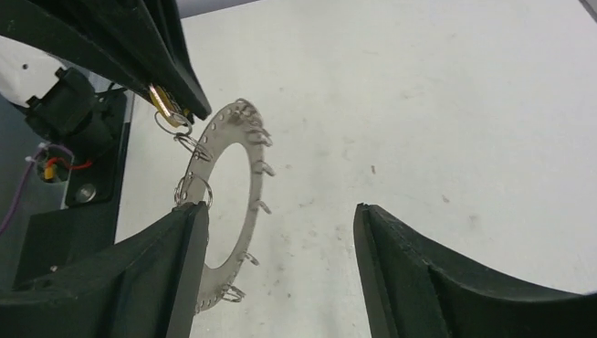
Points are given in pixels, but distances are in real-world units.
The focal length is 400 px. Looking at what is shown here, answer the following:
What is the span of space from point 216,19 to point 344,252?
487 millimetres

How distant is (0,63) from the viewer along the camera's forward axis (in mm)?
414

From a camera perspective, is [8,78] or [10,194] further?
[10,194]

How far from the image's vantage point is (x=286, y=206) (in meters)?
0.496

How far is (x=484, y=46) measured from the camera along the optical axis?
22.59 inches

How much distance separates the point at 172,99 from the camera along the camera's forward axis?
0.617 ft

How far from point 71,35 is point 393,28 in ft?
1.822

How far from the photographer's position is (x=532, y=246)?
42.6 centimetres

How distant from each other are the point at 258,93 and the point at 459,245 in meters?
0.348

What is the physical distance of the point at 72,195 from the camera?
553 millimetres

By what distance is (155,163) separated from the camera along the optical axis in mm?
564

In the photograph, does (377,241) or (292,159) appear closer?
(377,241)

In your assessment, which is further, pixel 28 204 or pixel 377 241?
pixel 28 204

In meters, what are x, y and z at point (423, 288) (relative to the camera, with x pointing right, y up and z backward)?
(0.025, -0.024, -0.080)

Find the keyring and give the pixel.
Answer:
(220, 131)

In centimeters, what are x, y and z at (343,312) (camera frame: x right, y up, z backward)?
(4.8, -15.2, -42.3)

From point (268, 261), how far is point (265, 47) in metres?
0.359

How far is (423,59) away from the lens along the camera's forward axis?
1.902ft
